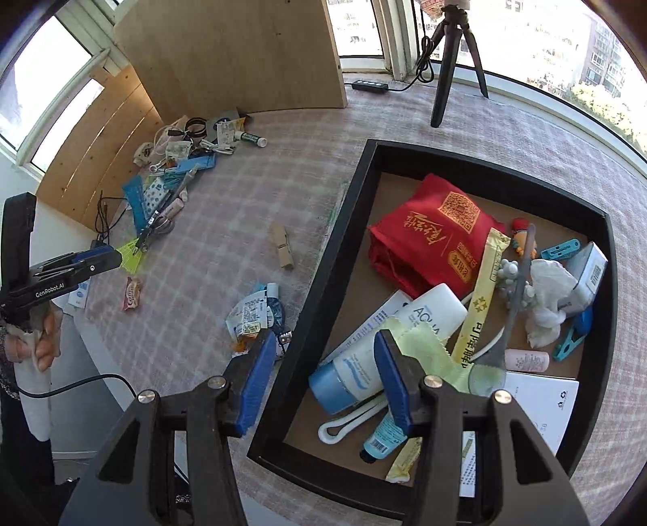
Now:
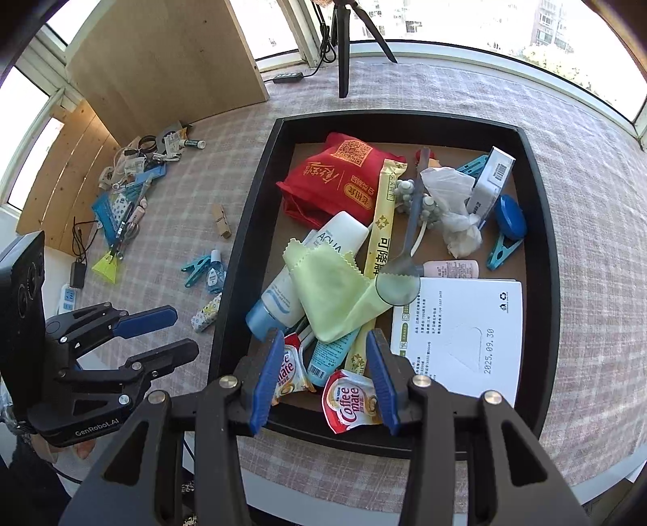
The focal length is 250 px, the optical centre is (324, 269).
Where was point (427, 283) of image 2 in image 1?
[510, 379]
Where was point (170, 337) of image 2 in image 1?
[202, 364]
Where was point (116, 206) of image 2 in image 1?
[151, 191]
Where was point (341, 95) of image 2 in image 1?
[433, 124]
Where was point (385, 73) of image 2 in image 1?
[478, 109]
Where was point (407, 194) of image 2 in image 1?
[510, 279]
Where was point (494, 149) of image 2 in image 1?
[593, 245]
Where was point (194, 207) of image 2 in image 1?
[248, 219]
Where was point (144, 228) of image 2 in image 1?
[181, 225]
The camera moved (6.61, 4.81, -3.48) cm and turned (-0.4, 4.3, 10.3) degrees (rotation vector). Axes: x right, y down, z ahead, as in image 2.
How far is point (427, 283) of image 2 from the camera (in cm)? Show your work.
In image 1: (510, 379)
Lens distortion: too large to triangulate
Depth: about 19.2 cm
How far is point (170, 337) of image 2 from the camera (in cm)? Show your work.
In image 1: (202, 364)
Lens distortion: too large to triangulate
Depth: about 29.2 cm
